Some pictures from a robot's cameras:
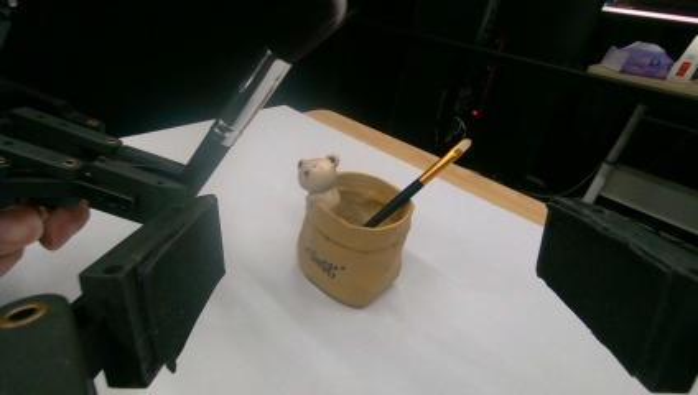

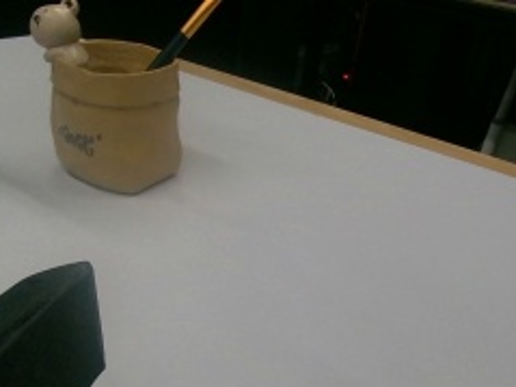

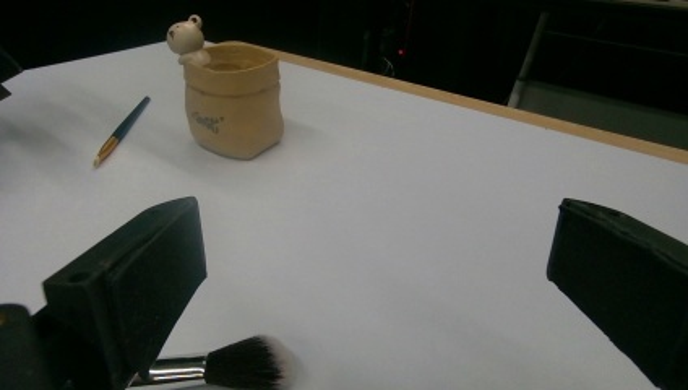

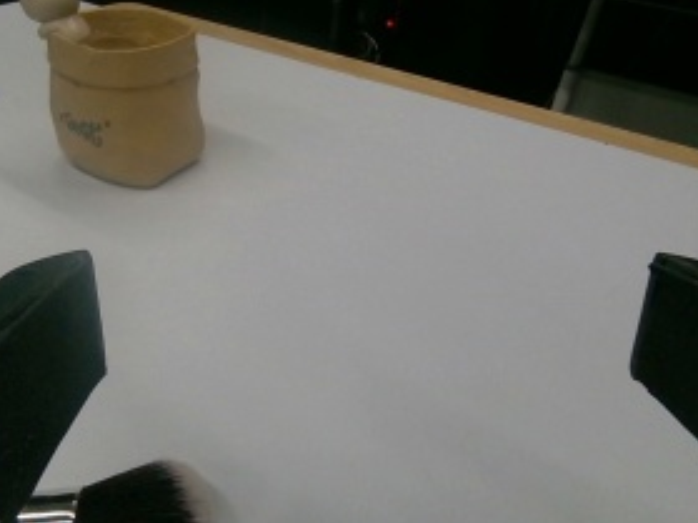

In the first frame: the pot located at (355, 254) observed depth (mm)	242
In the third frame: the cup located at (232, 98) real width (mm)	77
